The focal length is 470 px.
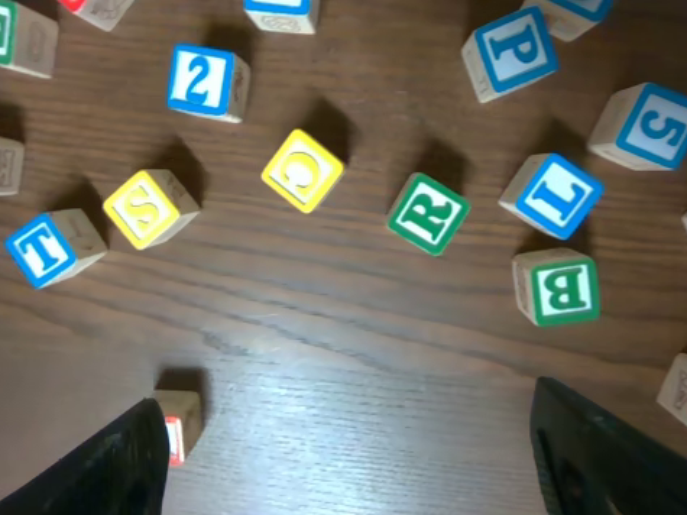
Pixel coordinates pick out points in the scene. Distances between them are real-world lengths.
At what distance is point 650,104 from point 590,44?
0.05 meters

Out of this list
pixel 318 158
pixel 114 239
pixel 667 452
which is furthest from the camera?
pixel 114 239

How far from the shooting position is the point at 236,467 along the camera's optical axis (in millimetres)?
287

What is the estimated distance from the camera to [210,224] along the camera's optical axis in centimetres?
26.1

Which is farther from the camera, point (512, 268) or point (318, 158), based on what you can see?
point (512, 268)

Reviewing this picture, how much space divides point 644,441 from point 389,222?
0.535ft

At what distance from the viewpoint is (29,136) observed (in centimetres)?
25.9

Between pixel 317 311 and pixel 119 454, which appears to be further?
pixel 317 311

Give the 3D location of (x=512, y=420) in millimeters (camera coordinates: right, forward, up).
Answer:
(96, 269, -93)

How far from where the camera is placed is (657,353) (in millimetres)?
257

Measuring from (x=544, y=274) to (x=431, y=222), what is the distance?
2.31 inches

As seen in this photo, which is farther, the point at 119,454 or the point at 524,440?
the point at 524,440

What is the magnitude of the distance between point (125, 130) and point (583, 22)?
0.23 metres

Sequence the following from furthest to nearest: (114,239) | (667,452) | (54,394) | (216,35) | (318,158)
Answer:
(54,394)
(114,239)
(216,35)
(318,158)
(667,452)

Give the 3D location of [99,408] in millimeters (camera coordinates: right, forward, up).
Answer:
(-151, 286, -93)

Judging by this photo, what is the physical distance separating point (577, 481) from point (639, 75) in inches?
8.90

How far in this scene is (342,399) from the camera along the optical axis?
27.4 centimetres

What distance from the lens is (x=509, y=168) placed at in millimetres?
245

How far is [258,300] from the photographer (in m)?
0.27

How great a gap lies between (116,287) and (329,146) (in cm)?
14.8

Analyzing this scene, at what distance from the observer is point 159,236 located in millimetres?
235

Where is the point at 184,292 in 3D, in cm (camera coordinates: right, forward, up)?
(-9.2, 26.9, -2.0)

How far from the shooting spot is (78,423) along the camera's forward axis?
0.29 meters
